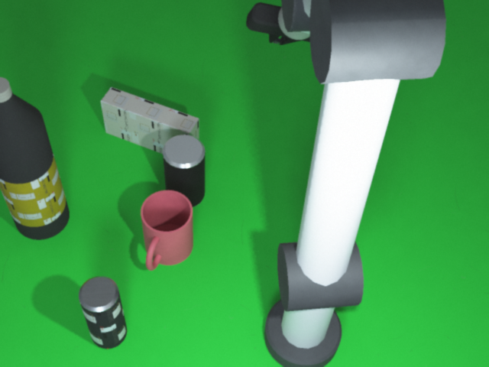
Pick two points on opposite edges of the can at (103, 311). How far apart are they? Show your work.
True size ≈ 5.1 cm
Opposite edges: (85, 318), (122, 306)
Apparent size = √((122 - 85)² + (318 - 306)²) = 39 px
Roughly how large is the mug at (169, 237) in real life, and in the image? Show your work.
True size ≈ 12.0 cm
Opposite edges: (164, 190), (172, 265)
Apparent size = √((172 - 164)² + (265 - 190)²) = 75 px
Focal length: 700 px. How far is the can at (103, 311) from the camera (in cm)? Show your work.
Depth = focal length × true size / apparent size = 700 × 5.1 / 39 = 91.5 cm
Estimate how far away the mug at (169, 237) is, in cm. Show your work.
Depth = focal length × true size / apparent size = 700 × 12.0 / 75 = 112.0 cm
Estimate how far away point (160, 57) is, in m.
1.382
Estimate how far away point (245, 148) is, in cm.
126.0
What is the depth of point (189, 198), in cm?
115.1
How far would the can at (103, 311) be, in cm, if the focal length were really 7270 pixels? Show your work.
Depth = focal length × true size / apparent size = 7270 × 5.1 / 39 = 950.7 cm
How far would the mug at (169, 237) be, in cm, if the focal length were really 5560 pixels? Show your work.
Depth = focal length × true size / apparent size = 5560 × 12.0 / 75 = 889.6 cm
